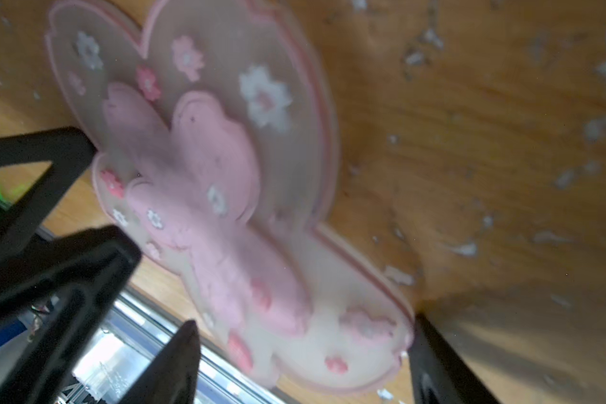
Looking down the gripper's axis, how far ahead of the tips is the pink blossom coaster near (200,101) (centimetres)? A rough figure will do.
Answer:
approx. 2 cm
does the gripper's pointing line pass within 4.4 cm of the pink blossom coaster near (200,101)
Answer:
no
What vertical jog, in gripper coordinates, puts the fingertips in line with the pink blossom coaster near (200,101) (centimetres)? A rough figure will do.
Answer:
up: 6 cm
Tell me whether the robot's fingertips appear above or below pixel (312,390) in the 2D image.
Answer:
above
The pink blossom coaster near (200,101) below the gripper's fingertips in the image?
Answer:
no
